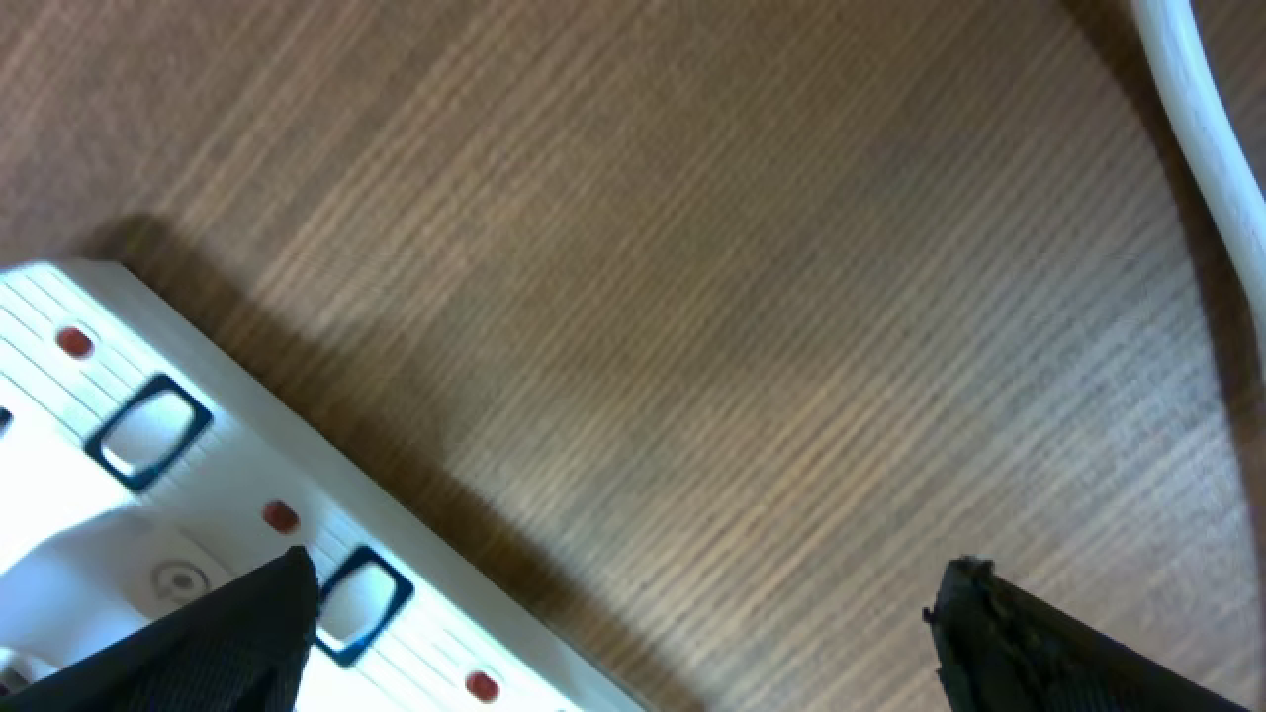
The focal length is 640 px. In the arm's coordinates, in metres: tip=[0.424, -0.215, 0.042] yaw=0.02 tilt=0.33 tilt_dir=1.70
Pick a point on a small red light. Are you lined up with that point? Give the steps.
Small red light: pixel (485, 683)
Where the gripper would land: (635, 484)
Gap right in the image ≈ -0.030 m
Gap up in the image ≈ -0.037 m
Image right, in the arm's axes = (cos(yaw), sin(yaw)) = (cos(0.02), sin(0.02)) = (1.000, 0.020)
Image up, in the arm's axes = (-sin(yaw), cos(yaw)) = (-0.020, 1.000)
Move = gap right × image right + gap up × image up = -0.030 × (1.000, 0.020) + (-0.037) × (-0.020, 1.000) = (-0.029, -0.038) m
Goal = tip + move = (0.424, -0.215) + (-0.029, -0.038) = (0.395, -0.253) m
Length of the move = √((-0.029)² + (-0.038)²) = 0.048 m
Lined up (within 0.02 m)? 0.048 ≥ 0.02, so no
